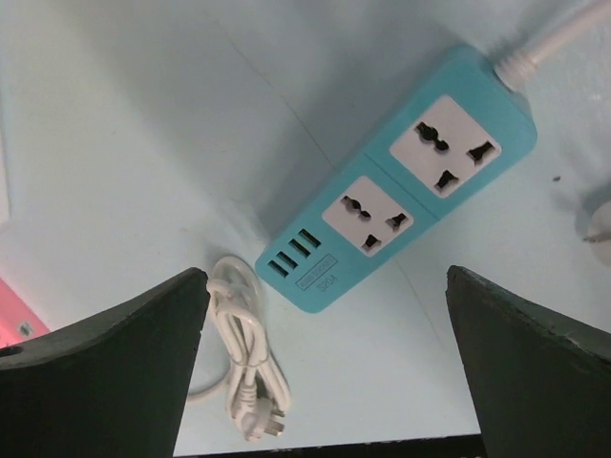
Between the surface at (287, 234) and the surface at (65, 125), which is at greater depth?

surface at (65, 125)

Depth reading at the surface at (528, 125) (mm)?

153

Which sits further from the lens, the surface at (100, 374) or the surface at (229, 104)?

surface at (229, 104)

